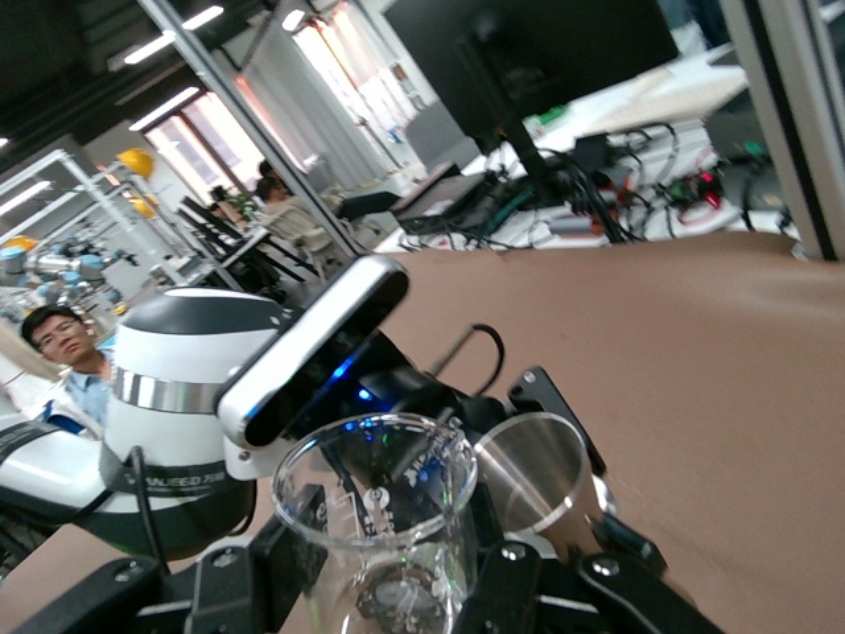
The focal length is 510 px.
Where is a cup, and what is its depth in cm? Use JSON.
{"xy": [374, 489], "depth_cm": 16.1}
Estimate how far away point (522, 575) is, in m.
0.106
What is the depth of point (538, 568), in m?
0.110
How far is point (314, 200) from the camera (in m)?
1.382
